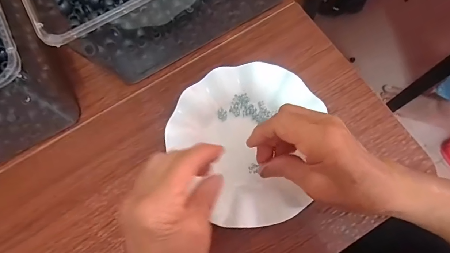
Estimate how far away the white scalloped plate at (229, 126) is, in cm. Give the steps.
Edge pixels: (246, 63), (246, 228)
Actual span ≈ 19.3 cm
Span in the image = 228 - 63 = 165 px
Focal length ≈ 290 px
Depth = focal length · actual span / span in the image = 290 · 19.3 / 165 = 33.9 cm
